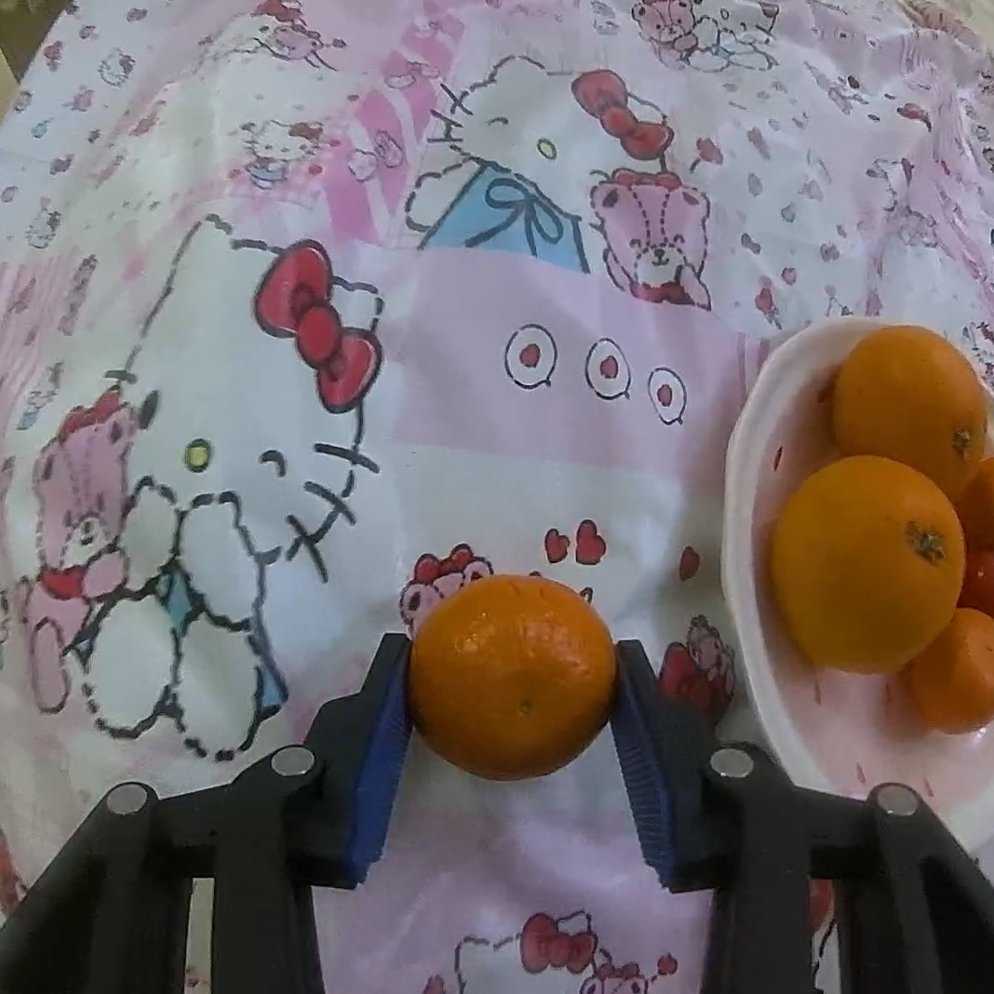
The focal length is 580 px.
- A person facing the same way as the camera: which side of the mandarin at 906,396 is the tangerine at 514,657 on for them, right or left?
= left
- If you stood behind the lens, would the mandarin at 906,396 be on your right compared to the tangerine at 514,657?
= yes
